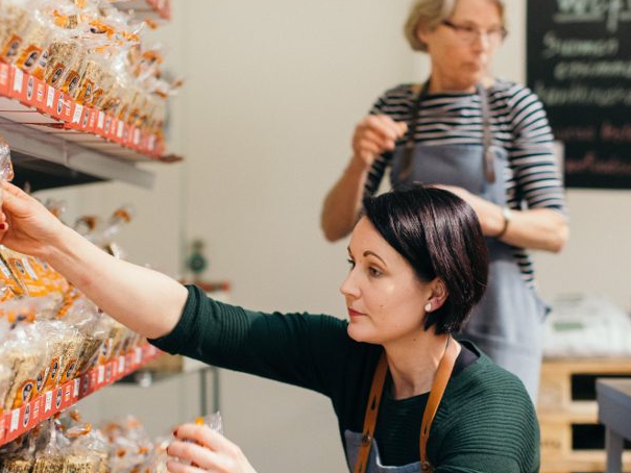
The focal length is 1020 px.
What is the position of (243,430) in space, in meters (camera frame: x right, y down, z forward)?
(-0.33, 0.89, 4.65)

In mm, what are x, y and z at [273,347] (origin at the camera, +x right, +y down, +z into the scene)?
(-84, 224, 2056)

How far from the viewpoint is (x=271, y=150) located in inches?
181

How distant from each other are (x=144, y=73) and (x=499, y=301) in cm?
106

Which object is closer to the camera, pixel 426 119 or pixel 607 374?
pixel 426 119

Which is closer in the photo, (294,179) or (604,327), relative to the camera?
(604,327)

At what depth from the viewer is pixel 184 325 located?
6.36 feet

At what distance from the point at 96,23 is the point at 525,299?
1367 millimetres

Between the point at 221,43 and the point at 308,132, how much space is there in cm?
55

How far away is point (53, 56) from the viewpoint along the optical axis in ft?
5.43

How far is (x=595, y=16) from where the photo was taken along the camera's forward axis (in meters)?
4.32

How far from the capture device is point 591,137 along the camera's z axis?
14.2 ft

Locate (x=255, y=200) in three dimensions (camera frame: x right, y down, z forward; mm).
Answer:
(-271, -162, 4608)

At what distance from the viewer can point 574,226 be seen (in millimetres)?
4405

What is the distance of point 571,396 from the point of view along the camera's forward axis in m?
3.89

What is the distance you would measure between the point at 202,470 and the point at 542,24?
10.8 feet

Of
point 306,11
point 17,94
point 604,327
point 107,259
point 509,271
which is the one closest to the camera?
point 17,94

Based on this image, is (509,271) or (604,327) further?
(604,327)

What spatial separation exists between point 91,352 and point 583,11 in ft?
10.3

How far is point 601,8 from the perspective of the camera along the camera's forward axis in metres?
4.32

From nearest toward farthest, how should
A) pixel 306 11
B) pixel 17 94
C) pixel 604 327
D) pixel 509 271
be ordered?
pixel 17 94 < pixel 509 271 < pixel 604 327 < pixel 306 11

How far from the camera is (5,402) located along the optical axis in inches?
56.9

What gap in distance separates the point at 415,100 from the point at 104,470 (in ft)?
4.52
